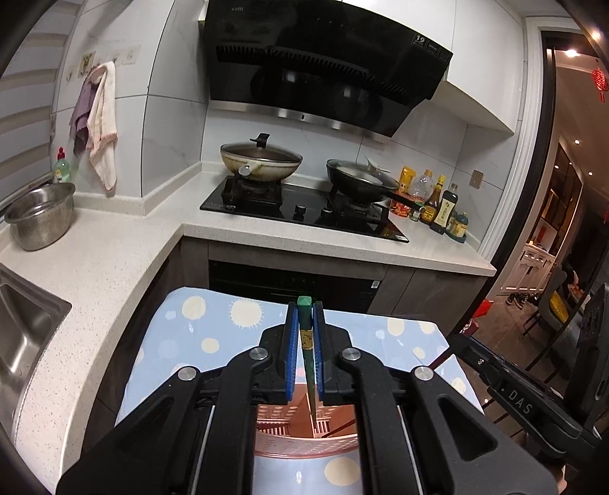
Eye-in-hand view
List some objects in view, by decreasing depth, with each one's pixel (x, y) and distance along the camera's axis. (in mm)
black gas stove: [279, 201], 864 mm
black wok: [365, 184], 818 mm
stainless steel pot: [261, 162], 730 mm

